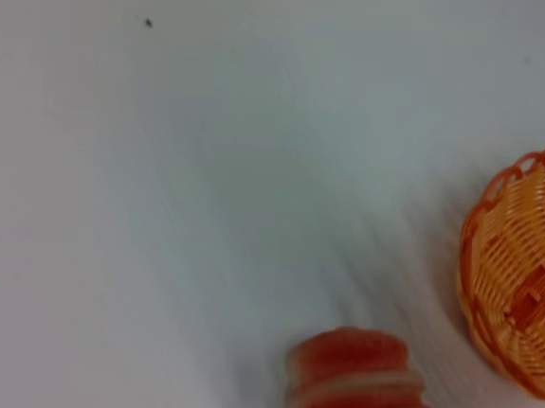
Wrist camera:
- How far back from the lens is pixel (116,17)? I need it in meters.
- 0.319 m, roughly.
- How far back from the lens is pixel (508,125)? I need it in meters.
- 0.389 m, roughly.
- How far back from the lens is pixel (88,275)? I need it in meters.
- 0.245 m, roughly.
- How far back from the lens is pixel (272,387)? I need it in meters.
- 0.248 m, roughly.
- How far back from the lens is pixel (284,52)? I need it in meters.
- 0.351 m, roughly.
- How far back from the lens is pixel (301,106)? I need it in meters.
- 0.335 m, roughly.
